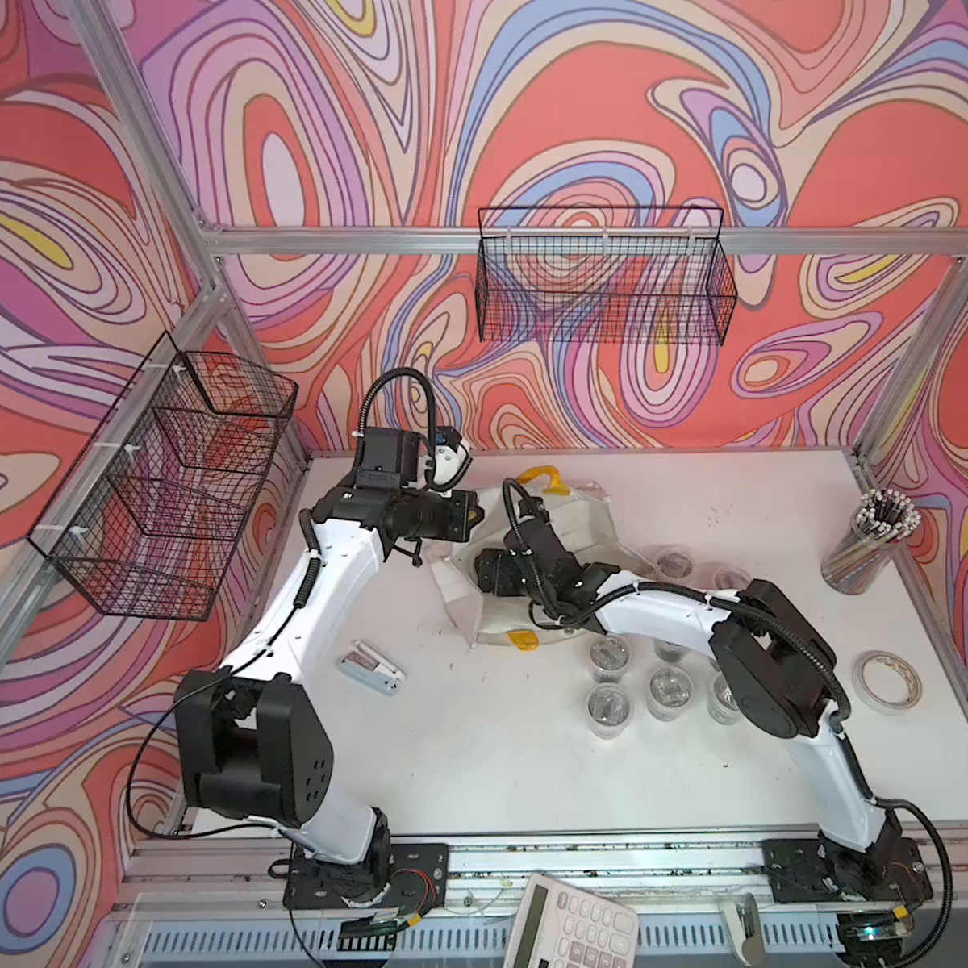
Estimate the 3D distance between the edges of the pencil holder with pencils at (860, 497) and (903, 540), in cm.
8.6
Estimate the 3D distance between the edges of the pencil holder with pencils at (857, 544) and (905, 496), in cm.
10.2
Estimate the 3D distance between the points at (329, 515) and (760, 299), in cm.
80.5
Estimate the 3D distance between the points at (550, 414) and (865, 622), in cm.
68.7
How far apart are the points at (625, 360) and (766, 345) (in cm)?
25.6
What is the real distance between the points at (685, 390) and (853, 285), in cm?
33.0
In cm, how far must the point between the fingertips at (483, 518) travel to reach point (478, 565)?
7.1
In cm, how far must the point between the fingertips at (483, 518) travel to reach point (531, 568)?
14.8
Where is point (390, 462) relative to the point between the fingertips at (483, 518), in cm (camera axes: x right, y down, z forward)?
-7.6, -6.4, -19.9
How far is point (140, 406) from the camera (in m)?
0.750
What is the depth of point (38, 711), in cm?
63.3
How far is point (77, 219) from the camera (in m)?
0.692
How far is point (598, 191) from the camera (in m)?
0.883
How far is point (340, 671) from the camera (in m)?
0.911
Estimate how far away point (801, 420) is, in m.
1.219
